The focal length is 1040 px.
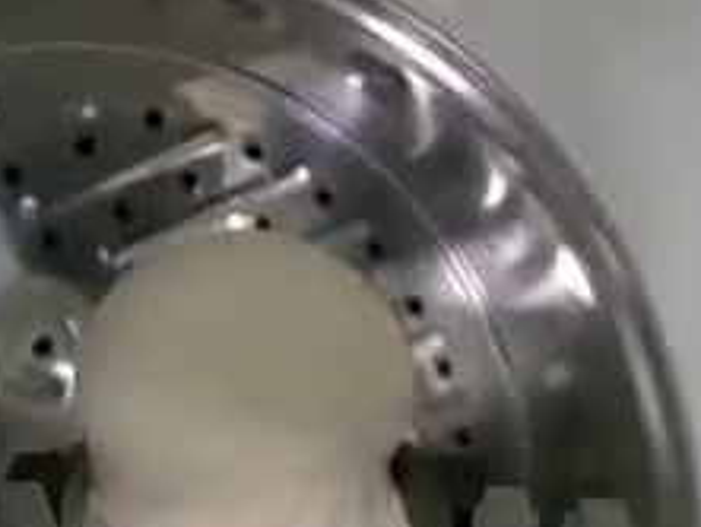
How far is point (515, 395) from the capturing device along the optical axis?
0.340 m

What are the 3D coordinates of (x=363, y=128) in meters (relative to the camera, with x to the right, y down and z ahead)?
(0.003, -0.043, 0.336)

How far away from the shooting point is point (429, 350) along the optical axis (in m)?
0.346

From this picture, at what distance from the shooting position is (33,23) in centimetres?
29.4

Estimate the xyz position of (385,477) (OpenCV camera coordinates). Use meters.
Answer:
(0.007, 0.048, 0.241)

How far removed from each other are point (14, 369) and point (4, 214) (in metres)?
0.047

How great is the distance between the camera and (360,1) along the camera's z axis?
0.285 meters

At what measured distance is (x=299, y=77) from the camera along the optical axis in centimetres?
32.8

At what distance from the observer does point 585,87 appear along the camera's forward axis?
0.594 metres

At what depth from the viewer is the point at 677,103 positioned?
2.029ft

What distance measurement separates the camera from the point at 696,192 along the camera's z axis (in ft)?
2.012

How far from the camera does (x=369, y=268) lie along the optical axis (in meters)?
0.346

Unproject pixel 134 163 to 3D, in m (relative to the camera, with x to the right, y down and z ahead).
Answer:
(-0.069, -0.032, 0.323)

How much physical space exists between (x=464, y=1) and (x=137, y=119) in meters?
0.291
